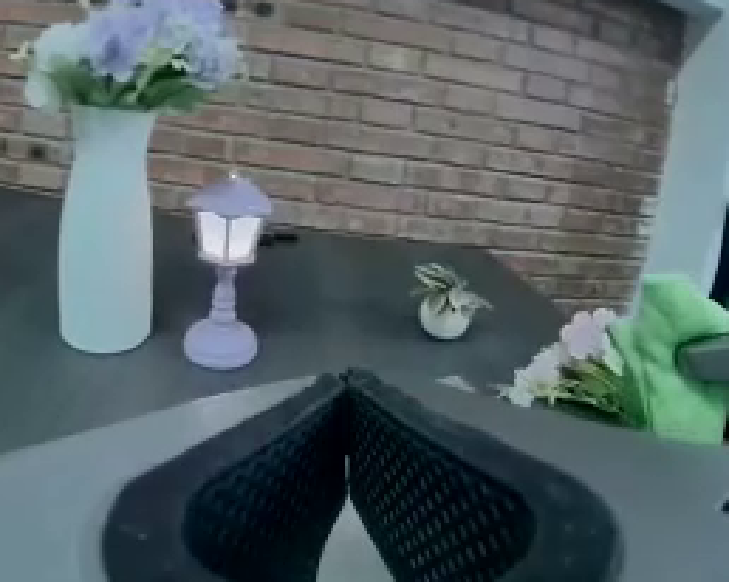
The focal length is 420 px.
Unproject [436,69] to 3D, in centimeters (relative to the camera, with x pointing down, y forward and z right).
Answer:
(-44.8, 79.2, 15.7)

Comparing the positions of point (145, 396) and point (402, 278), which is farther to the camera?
point (402, 278)

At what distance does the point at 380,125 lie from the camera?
82.2 centimetres

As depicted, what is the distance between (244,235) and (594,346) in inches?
14.76

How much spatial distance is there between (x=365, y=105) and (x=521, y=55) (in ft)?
1.217

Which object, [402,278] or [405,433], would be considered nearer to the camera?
[405,433]

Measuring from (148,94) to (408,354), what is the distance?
386 mm

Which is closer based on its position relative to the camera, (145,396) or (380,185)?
(145,396)

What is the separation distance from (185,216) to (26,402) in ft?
1.878

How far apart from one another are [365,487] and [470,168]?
870mm

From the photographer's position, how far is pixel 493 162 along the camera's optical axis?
0.895 meters

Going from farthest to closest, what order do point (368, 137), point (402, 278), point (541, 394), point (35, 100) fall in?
1. point (368, 137)
2. point (402, 278)
3. point (541, 394)
4. point (35, 100)

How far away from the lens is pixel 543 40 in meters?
0.802

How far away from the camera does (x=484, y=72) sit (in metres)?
0.811

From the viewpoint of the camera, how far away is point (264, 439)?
0.287ft

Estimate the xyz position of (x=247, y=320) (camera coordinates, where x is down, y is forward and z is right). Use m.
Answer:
(0.039, 0.512, -0.139)

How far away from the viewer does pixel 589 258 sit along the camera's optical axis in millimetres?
1038

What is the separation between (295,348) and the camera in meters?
0.479

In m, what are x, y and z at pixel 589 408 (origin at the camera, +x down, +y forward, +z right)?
(0.132, 0.443, 0.234)

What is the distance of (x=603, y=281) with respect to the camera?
107.4 centimetres

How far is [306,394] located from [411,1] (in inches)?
34.22

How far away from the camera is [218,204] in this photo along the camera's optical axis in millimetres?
354

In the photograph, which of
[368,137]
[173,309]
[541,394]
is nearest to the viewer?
[541,394]
